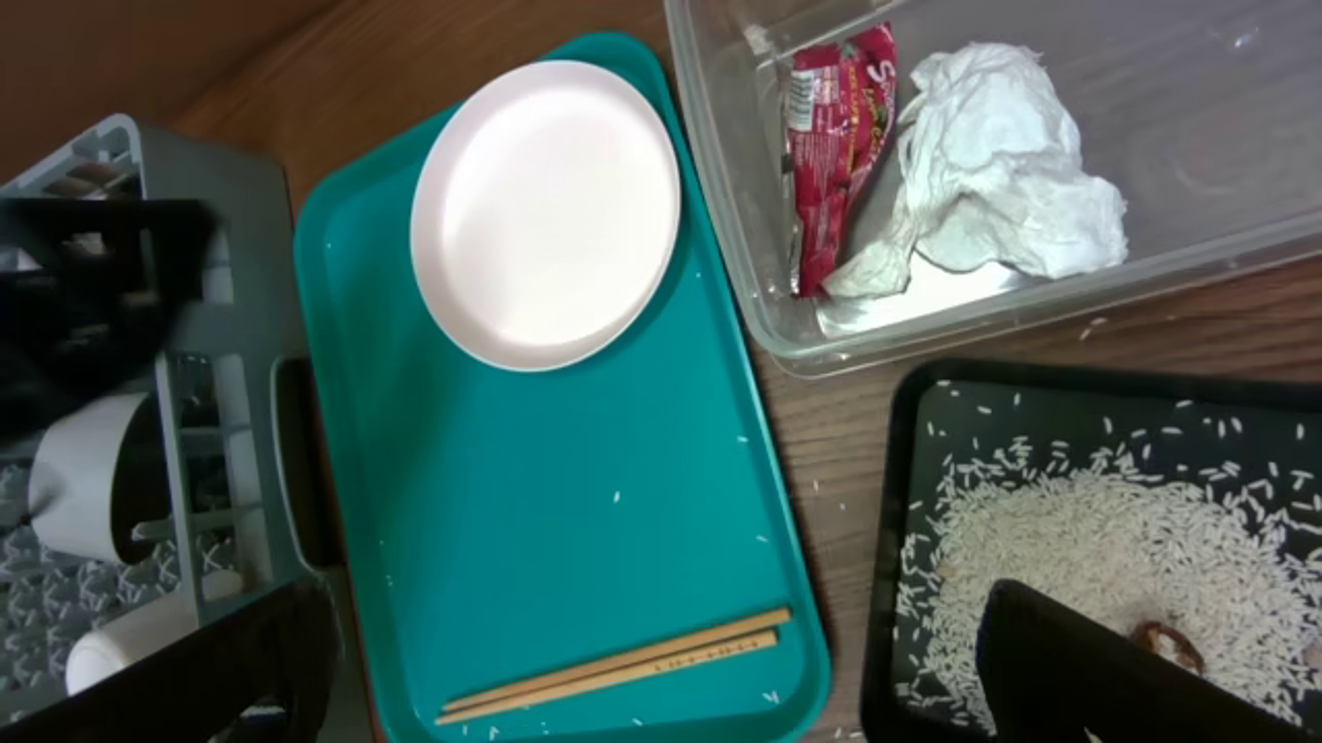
If the red wrapper were picked up and set down at the round pale plate at x=548, y=213, it would have traveled across the image to the left.
For the round pale plate at x=548, y=213 to get to the white tissue, it must be dragged across the image to the right.
Against the white tissue, in depth from the camera, the round pale plate at x=548, y=213 is farther.
